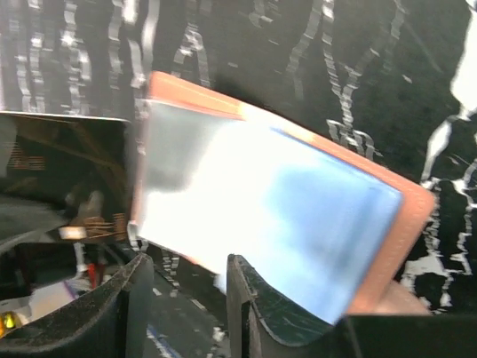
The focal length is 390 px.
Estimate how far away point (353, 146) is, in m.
0.162
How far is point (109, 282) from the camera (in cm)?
11.0
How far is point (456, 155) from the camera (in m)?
0.133
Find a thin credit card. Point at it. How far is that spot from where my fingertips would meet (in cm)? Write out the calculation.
Where the fingertips would meet: pixel (186, 262), depth ≈ 14.9 cm
Thin credit card: pixel (246, 193), depth ≈ 19.9 cm
Forward = object depth - fingertip depth = 19.9 - 14.9 = 5.0 cm
Right of the fingertips ≈ 2.8 cm
Down from the fingertips ≈ -3.0 cm
Total distance = sqrt(forward^2 + right^2 + down^2) = sqrt(5.0^2 + 2.8^2 + (-3.0)^2) = 6.5 cm
